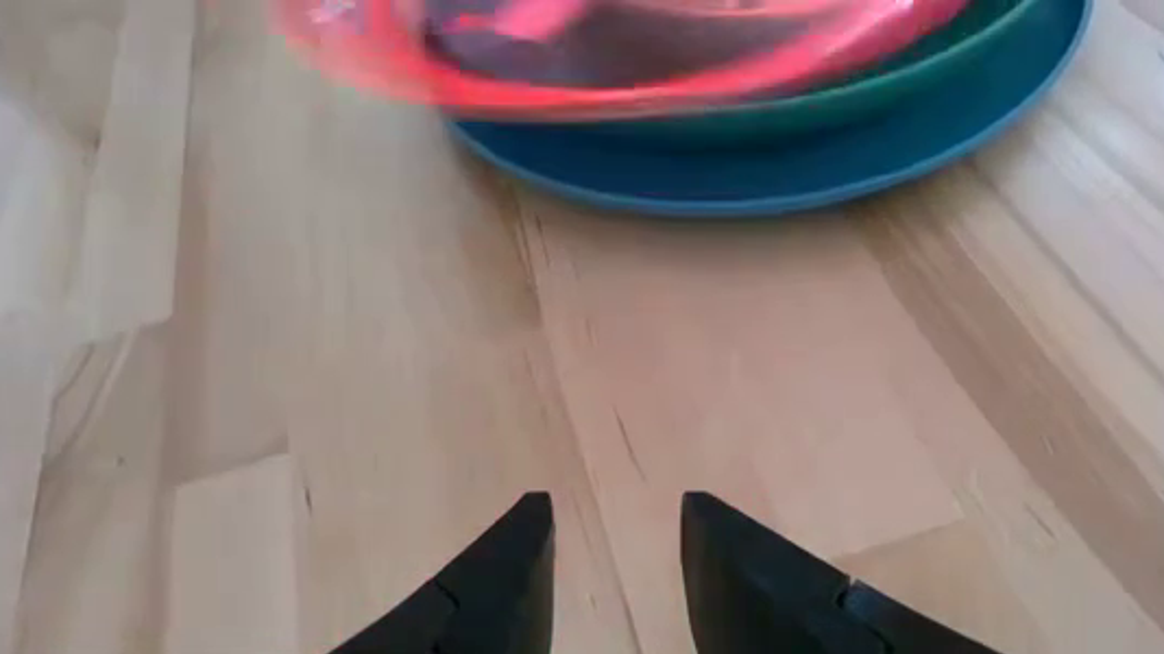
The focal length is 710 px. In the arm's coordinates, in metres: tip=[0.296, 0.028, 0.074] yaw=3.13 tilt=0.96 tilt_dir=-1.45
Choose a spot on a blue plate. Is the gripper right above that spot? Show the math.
Blue plate: at (842, 162)
Going straight down, the gripper lands at: (661, 650)
Offset right in the image ~ 0.071 m
Offset up in the image ~ 0.147 m
Image right, in the arm's axes = (cos(yaw), sin(yaw)) = (cos(3.13), sin(3.13)) = (-1.000, 0.012)
Image up, in the arm's axes = (-sin(yaw), cos(yaw)) = (-0.012, -1.000)
Move = offset right * image right + offset up * image up = 0.071 * (-1.000, 0.012) + 0.147 * (-0.012, -1.000) = (-0.073, -0.146) m
New position = tip + move = (0.296, 0.028) + (-0.073, -0.146) = (0.223, -0.118) m
Length of the move = sqrt((-0.073)**2 + (-0.146)**2) = 0.163 m
Lined up (within 0.02 m)? 0.163 >= 0.02, so no
